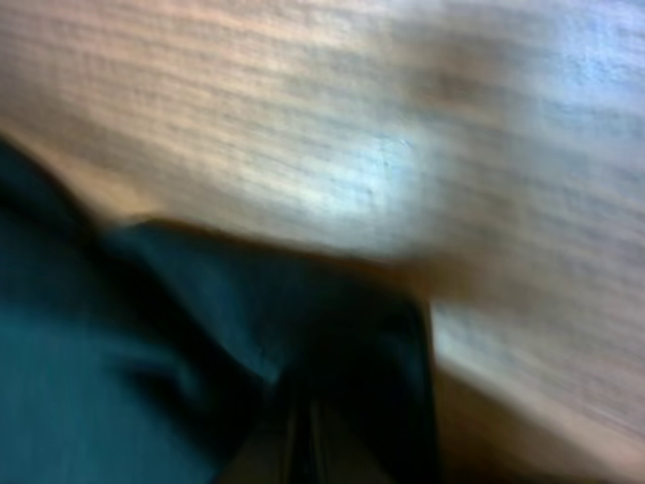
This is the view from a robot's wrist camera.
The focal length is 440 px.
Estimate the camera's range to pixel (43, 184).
Estimated at 14 centimeters.
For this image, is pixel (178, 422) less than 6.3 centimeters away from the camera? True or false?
False
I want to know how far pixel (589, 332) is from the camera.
Estimated at 11 centimeters.
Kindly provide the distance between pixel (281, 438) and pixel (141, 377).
8 centimeters or so.
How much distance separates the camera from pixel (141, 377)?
Depth: 13 centimeters.
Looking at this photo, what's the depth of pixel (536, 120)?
Roughly 10 centimeters.
